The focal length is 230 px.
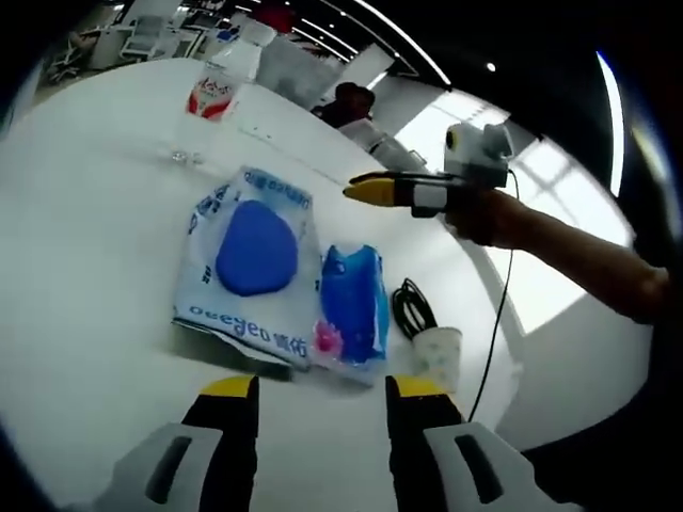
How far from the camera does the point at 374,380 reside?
0.207m

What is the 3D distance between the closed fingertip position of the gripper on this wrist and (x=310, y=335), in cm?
5.6

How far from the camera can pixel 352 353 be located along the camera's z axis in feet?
0.599

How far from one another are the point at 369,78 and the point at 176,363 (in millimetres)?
6478

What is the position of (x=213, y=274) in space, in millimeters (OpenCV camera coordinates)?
(-87, 4, 151)

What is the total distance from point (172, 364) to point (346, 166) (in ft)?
1.832

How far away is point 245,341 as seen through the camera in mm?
132

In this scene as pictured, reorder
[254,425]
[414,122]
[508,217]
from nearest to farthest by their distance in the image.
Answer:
1. [254,425]
2. [508,217]
3. [414,122]

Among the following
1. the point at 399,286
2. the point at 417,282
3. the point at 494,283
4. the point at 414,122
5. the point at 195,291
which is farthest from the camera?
the point at 414,122

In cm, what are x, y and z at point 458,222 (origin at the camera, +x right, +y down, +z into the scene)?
(14.7, -5.5, 23.0)

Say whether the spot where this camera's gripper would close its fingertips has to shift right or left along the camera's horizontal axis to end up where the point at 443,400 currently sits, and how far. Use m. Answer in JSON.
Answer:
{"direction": "right", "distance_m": 0.049}

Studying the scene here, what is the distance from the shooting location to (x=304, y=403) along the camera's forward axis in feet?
0.493

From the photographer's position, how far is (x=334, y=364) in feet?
0.592

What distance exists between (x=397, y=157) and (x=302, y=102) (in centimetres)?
83.7

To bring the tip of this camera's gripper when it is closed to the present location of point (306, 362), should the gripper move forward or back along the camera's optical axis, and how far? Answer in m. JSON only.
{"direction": "forward", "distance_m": 0.036}

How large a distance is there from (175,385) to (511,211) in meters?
0.343

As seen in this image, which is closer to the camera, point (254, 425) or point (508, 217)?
point (254, 425)

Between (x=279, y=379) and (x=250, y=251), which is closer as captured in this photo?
(x=279, y=379)

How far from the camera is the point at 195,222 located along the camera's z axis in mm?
163

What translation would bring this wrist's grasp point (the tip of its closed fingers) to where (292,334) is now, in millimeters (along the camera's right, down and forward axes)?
(-27, -1, 43)

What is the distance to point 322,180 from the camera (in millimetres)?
393

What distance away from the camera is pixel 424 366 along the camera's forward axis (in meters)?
0.251

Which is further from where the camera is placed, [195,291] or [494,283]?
[494,283]

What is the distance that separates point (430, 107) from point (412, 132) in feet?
2.658

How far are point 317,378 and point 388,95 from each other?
6.653 metres

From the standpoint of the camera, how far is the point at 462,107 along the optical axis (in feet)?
9.209

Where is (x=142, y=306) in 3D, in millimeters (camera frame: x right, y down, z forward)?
(-127, 25, 111)
